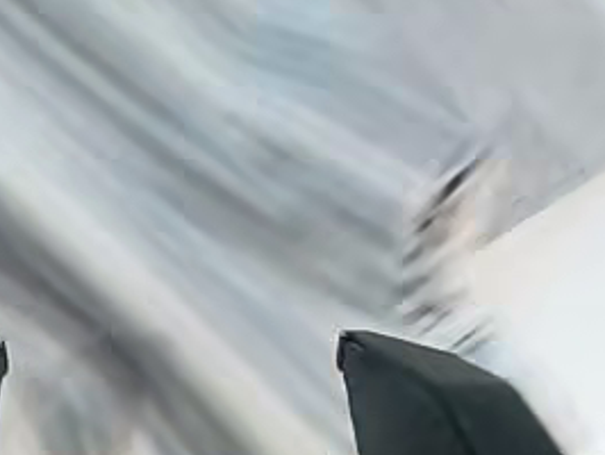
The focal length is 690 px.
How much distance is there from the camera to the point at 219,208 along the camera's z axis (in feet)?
0.710

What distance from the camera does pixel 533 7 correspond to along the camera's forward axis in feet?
1.152

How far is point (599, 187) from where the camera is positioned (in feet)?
0.996

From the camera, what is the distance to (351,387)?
0.101 meters

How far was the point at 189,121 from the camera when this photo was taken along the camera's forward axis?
224 millimetres

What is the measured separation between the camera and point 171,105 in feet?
0.735

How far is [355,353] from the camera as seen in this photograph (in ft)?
0.316
